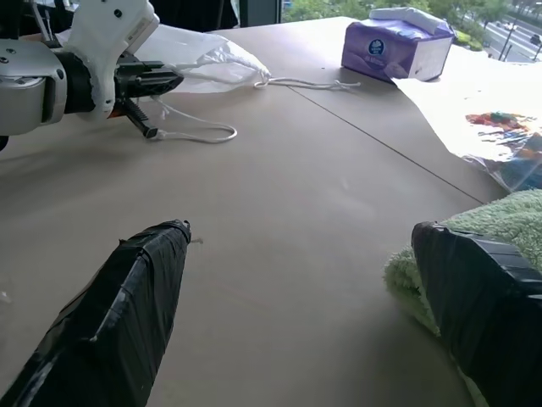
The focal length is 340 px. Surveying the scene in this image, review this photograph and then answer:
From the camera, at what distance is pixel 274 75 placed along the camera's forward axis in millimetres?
488

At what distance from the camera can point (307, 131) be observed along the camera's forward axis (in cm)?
36.3

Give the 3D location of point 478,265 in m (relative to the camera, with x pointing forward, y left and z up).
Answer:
(0.069, -0.045, -0.013)

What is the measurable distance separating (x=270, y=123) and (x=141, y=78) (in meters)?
0.140

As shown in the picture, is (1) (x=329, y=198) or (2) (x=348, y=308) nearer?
(2) (x=348, y=308)

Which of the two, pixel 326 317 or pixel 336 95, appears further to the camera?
pixel 336 95

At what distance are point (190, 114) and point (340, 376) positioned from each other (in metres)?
0.305

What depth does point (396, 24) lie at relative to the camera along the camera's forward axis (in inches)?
18.96

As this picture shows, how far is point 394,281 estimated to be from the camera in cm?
18.0

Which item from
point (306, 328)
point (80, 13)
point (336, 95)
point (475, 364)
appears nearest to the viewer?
point (475, 364)

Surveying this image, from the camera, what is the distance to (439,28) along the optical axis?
454mm

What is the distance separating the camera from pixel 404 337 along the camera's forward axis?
17.9cm

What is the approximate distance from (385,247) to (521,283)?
0.591 feet

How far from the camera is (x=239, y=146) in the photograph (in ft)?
1.078

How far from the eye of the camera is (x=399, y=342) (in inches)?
6.98

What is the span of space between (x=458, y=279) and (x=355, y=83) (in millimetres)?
455

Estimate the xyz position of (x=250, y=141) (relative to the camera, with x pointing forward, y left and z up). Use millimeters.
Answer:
(338, 17, 63)

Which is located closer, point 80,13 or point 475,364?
point 475,364

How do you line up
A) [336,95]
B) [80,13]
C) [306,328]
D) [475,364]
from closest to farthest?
[475,364] < [306,328] < [80,13] < [336,95]

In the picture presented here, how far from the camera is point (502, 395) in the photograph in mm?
65

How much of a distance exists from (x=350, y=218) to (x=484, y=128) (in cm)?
19.3

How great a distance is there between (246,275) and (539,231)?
163mm

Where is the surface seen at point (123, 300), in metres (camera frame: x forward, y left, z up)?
(0.060, 0.026, -0.018)
